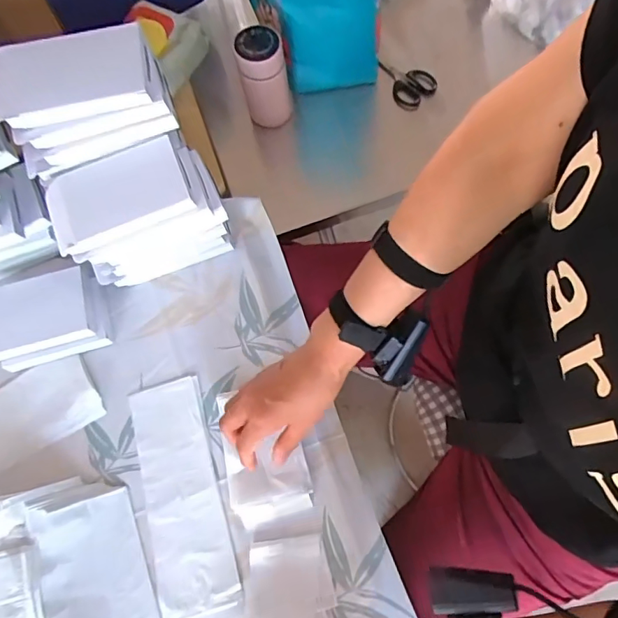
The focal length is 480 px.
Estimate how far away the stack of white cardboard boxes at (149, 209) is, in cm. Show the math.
Edge pixels: (58, 245), (215, 186)
Physical span across the view ≈ 19.6 cm
Apparent span = √((215 − 58)² + (245 − 186)²) = 168 px
Depth = focal length × physical span / apparent span = 480 × 19.6 / 168 = 56.0 cm
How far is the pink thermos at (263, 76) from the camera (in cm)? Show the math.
Edge pixels: (253, 25), (275, 128)
Physical span across the view ≈ 15.0 cm
Apparent span = √((275 − 253)² + (128 − 25)²) = 105 px
Depth = focal length × physical span / apparent span = 480 × 15.0 / 105 = 68.6 cm
